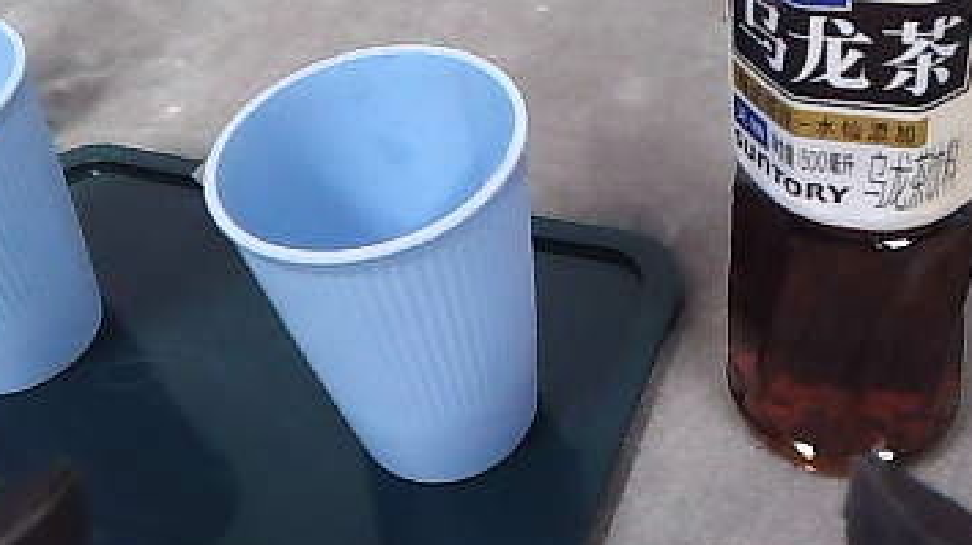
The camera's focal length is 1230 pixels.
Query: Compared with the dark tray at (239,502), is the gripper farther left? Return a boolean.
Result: False
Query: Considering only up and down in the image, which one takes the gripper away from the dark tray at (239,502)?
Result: Up
